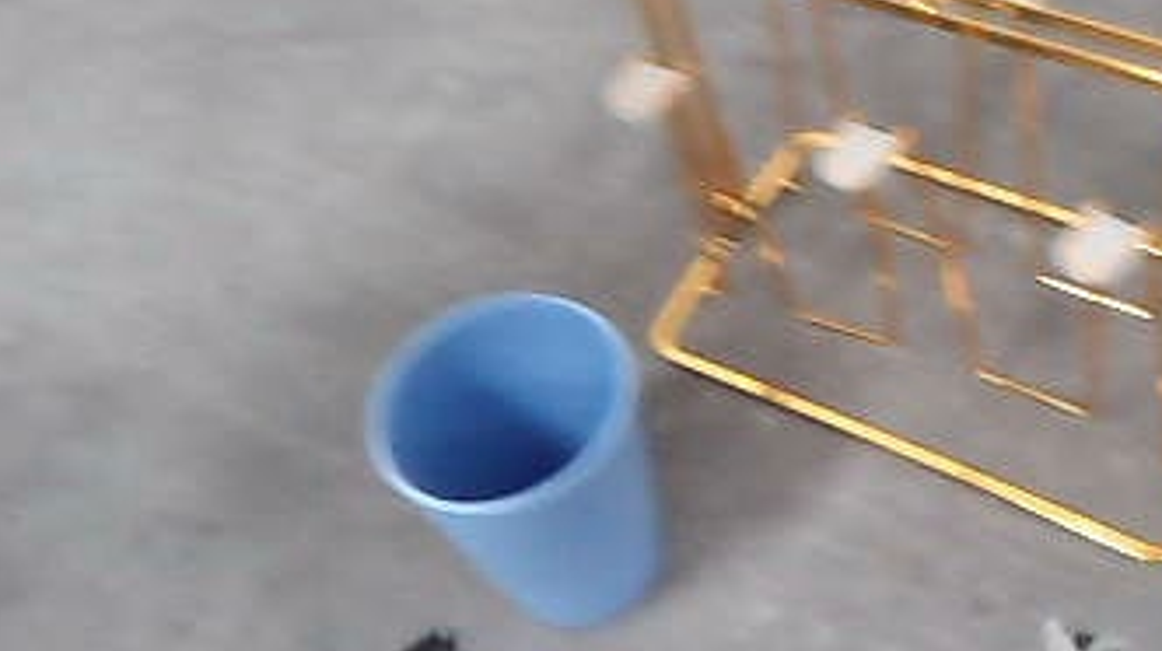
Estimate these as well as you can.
Give your best guess for how wide the cup at (x=502, y=411) is. Report lengths in centimetres. Leave out the unit.
7.9
Could you tell me how long the cup at (x=502, y=411) is in the real world (centimetres)? Leave out the unit.
11.4
From the camera, how far is the cup at (x=502, y=411) (centimetres)? Leave out the unit.
54.6
